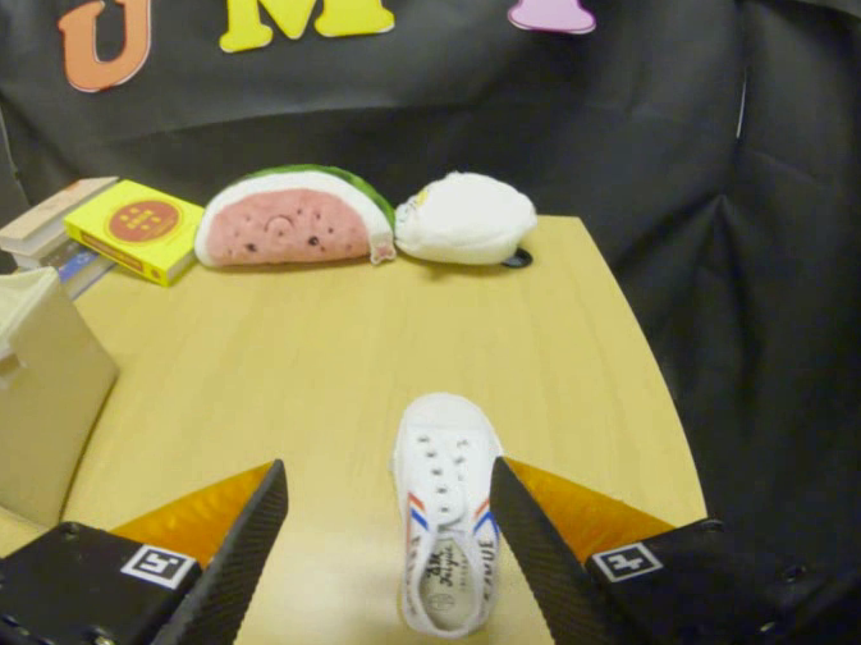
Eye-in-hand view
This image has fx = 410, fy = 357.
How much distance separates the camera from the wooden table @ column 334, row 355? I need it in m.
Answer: Roughly 0.437 meters from the viewpoint.
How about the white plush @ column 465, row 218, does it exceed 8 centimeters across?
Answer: Yes.
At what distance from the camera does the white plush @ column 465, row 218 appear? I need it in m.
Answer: Close to 0.524 meters.
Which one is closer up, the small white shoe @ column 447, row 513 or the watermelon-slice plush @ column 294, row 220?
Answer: The small white shoe is the nearer one.
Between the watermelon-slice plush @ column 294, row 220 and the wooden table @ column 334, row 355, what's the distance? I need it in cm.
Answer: Estimated: 22.7 centimeters.
